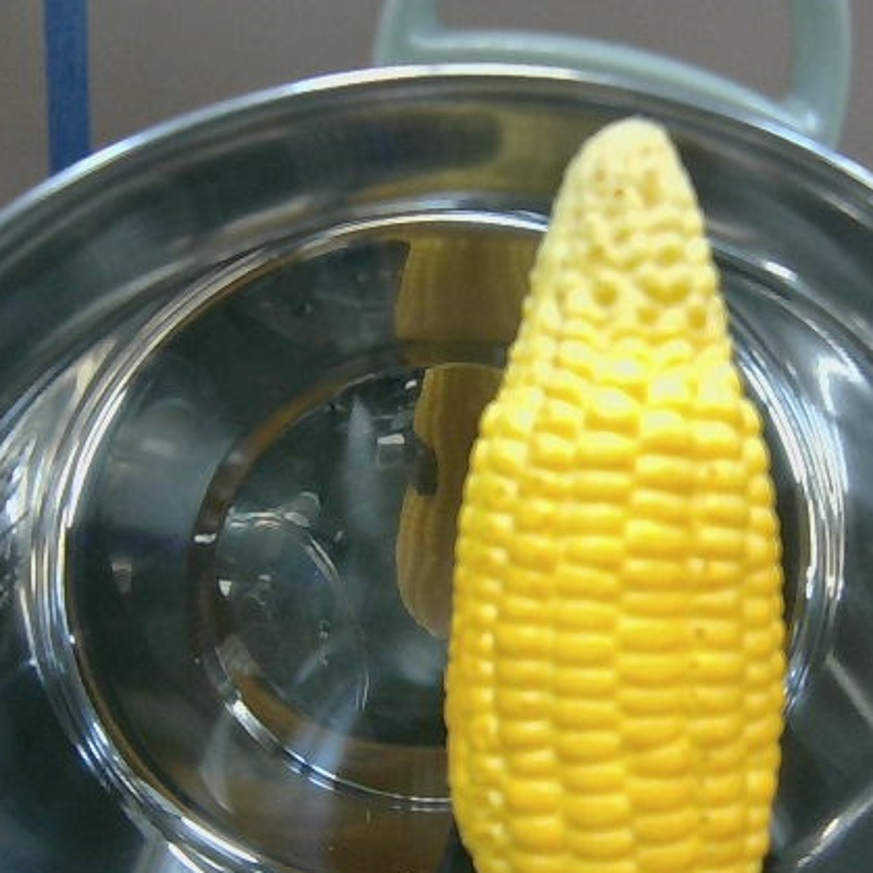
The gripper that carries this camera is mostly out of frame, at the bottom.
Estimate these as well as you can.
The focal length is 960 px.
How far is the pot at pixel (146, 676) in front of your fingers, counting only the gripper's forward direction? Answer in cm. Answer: 9.0 cm
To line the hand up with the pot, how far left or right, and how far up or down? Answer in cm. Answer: 10.9 cm left / 0.3 cm up
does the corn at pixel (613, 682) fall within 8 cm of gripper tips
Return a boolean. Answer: true
